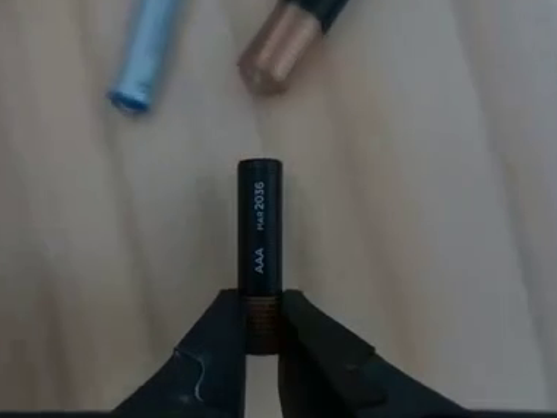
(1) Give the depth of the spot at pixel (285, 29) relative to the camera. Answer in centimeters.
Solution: 11.6 centimeters
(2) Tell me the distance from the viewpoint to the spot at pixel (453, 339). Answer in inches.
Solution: 5.0 inches
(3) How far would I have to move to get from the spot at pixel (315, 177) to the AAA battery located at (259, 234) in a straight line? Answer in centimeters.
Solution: 2.7 centimeters
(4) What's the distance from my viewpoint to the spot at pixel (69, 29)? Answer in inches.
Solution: 4.5 inches
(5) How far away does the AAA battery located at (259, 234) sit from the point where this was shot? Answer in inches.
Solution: 4.1 inches
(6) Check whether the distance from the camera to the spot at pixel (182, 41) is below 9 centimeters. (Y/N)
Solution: N
